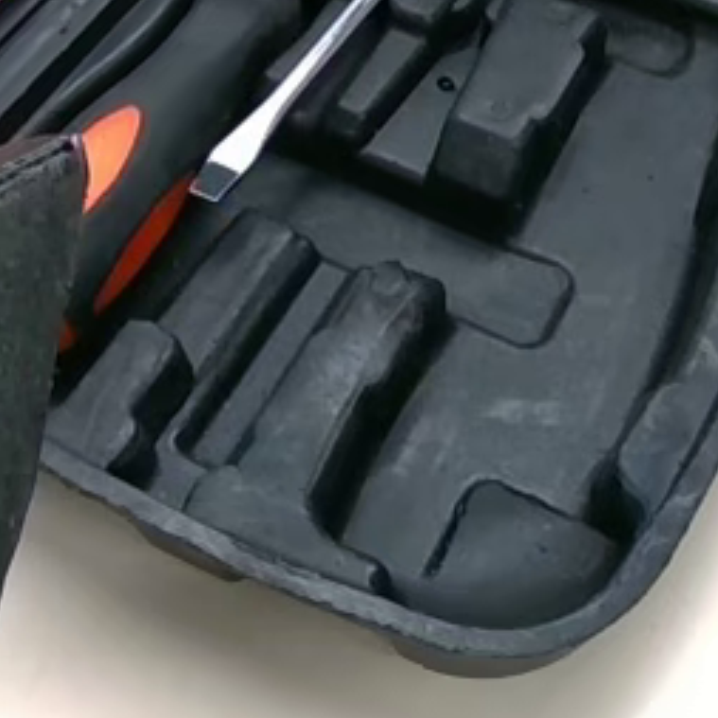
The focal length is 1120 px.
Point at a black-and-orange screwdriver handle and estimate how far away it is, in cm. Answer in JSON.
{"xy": [154, 126], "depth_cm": 20.1}
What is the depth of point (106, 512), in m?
0.195
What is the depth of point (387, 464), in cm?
18.6
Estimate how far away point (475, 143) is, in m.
0.214
